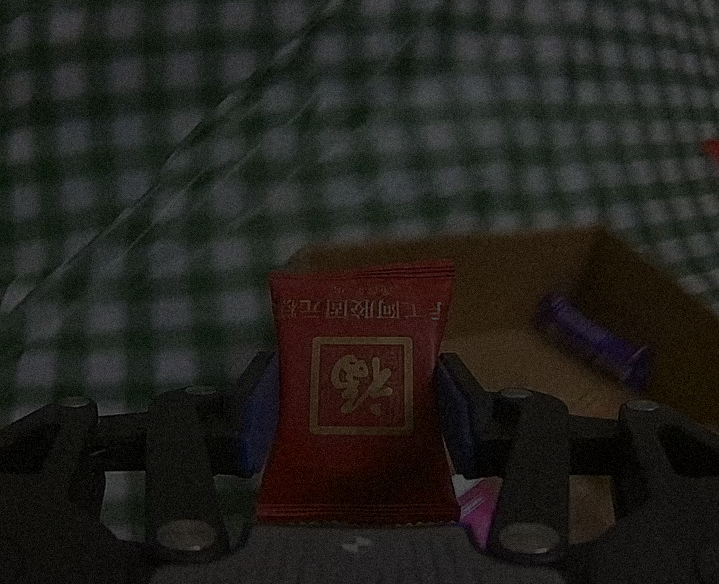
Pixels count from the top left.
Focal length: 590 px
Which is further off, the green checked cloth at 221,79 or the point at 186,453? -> The green checked cloth at 221,79.
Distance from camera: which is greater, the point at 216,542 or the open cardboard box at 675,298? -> The open cardboard box at 675,298.
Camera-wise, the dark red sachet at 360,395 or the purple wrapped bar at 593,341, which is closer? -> The dark red sachet.
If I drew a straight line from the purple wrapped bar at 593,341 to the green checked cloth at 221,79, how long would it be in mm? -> Roughly 454 mm.
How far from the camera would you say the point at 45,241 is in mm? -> Roughly 542 mm.
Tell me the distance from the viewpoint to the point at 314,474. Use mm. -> Roughly 145 mm.
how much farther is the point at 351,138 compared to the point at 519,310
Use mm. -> Roughly 113 mm.
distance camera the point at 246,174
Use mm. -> Roughly 581 mm.
